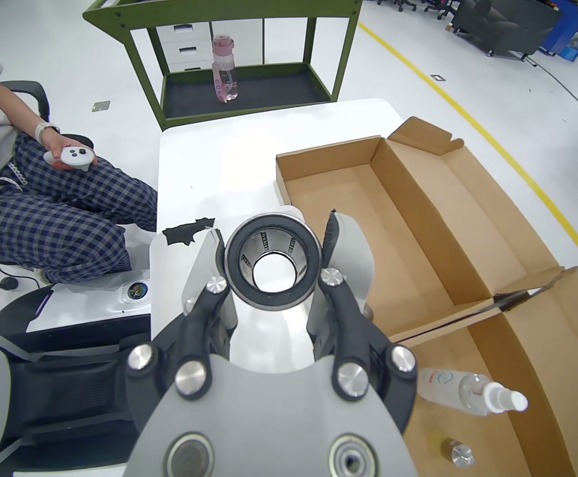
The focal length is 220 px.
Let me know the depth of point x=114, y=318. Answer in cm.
52.3 cm, roughly.
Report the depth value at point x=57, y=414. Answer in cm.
I'd estimate 45.0 cm.
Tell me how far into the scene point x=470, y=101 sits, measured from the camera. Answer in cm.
169.2 cm.
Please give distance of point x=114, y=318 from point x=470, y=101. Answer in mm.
My estimate is 2707 mm.
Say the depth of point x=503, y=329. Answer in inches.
About 9.7 in from the camera.
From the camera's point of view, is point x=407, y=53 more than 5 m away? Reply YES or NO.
NO
